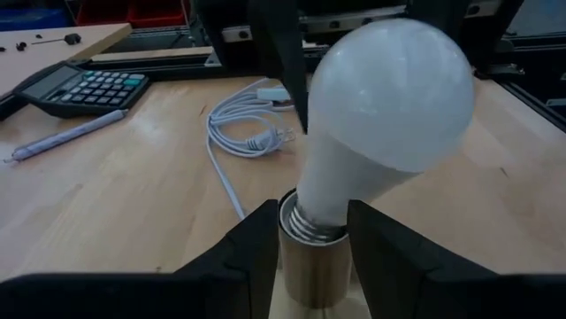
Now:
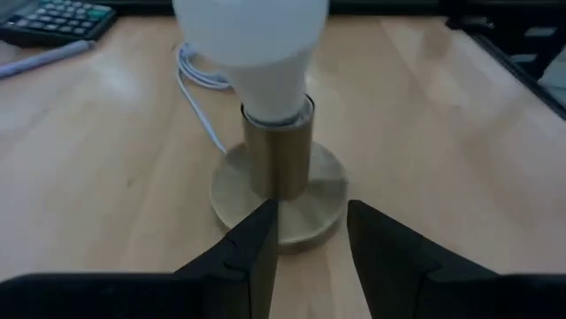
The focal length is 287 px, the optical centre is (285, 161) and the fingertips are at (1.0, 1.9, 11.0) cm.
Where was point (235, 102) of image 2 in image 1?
[264, 171]
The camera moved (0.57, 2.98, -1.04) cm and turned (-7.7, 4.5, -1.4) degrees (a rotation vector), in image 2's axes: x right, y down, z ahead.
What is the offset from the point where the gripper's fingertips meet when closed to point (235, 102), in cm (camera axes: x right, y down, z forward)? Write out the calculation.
In image 1: (264, 171)
Lens distortion: small
With the camera's turn undone = (264, 171) rotated by (7.7, -4.5, 1.4) degrees = (241, 131)
Disparity in y = 131 - 102 = 29 px
Pixels from centre = 131 - 161 = -30 px
Depth = (focal length * move down - pixels from centre * move ahead) / disparity = (287 * 2.98 - (-30) * (-1.04)) / 29 = (855.26 - 31.2) / 29 = 824.06 / 29 = 28.4 cm
Right of the camera = (x - centre x) * depth / focal length = (235 - 285) * 28.4 / 287 = -4.9 cm
Down from the camera = (y - centre y) * depth / focal length = (102 - 161) * 28.4 / 287 = -5.8 cm
Offset = (right, down, depth) - fingertips = (-4.9, -5.8, 28.4) - (1.0, 1.9, 11.0) = (-5.9, -7.7, 17.4) cm
Would closing now pinch that exact spot? no
